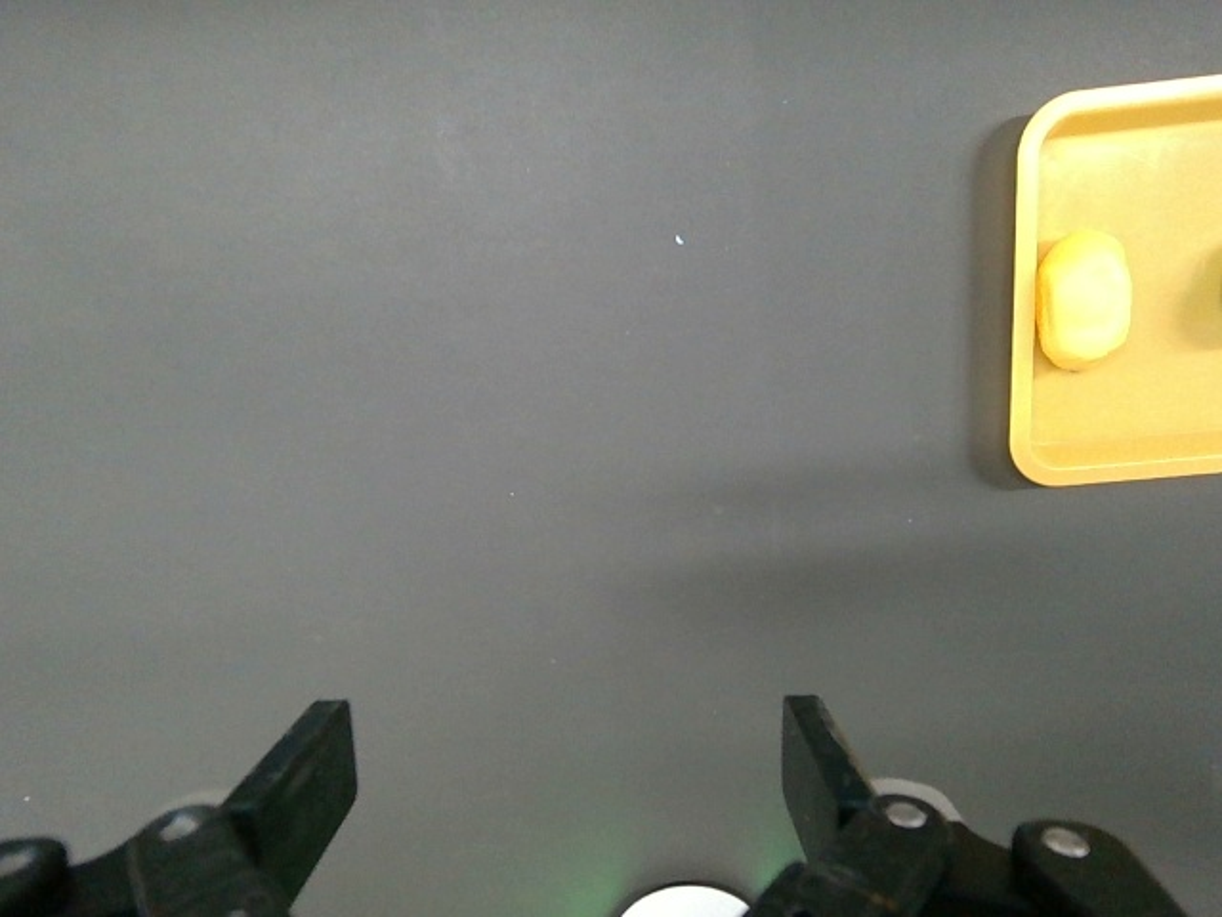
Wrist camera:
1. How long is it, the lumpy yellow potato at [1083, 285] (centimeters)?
9.2cm
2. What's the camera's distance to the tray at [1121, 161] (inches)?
19.7in
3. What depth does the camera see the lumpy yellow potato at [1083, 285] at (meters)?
0.478m
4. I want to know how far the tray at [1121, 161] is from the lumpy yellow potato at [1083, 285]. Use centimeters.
10.1cm
